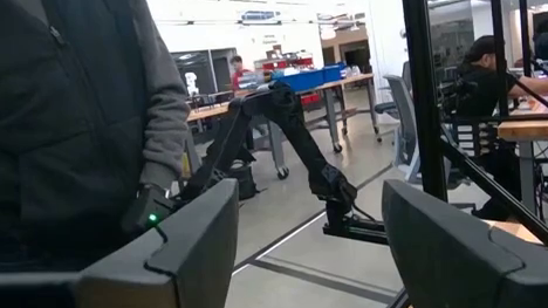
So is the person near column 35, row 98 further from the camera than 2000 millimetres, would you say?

no

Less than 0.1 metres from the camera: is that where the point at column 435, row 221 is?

yes

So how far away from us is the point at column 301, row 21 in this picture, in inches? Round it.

208

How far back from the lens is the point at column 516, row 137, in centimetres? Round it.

169

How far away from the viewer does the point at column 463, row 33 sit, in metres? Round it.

4.86

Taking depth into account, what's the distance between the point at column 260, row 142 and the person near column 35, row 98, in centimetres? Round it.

442

